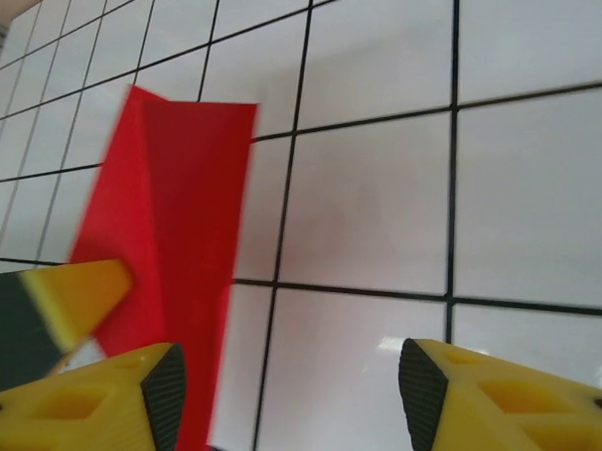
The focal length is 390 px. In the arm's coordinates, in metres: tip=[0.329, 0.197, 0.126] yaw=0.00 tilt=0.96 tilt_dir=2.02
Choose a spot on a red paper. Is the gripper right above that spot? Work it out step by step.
Red paper: at (180, 203)
Spot straight below the gripper: (421, 363)
Gap right in the picture ≈ -0.059 m
Gap up in the picture ≈ 0.060 m
Picture right, in the arm's axes = (cos(yaw), sin(yaw)) = (cos(0.00), sin(0.00)) = (1.000, 0.000)
Picture up, in the arm's axes = (-sin(yaw), cos(yaw)) = (0.000, 1.000)
Move = gap right · picture right + gap up · picture up = -0.059 · (1.000, 0.000) + 0.060 · (0.000, 1.000) = (-0.059, 0.060) m
Target = tip + move = (0.329, 0.197) + (-0.059, 0.060) = (0.270, 0.257) m
Distance to move = √((-0.059)² + 0.060²) = 0.084 m
Lined up (within 0.02 m)? 0.084 ≥ 0.02, so no
